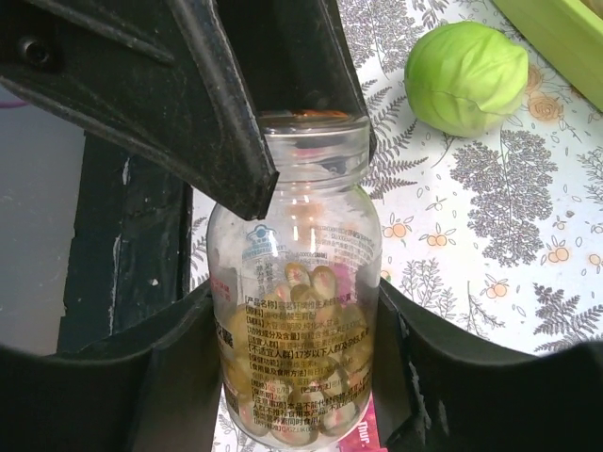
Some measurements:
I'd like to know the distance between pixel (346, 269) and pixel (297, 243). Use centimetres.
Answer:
1.5
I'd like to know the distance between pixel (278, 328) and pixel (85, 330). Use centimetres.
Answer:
33.1
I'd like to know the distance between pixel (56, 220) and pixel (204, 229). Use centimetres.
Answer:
17.1
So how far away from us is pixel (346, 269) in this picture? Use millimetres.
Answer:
94
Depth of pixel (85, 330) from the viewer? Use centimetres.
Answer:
34.7
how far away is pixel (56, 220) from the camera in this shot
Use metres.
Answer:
0.391
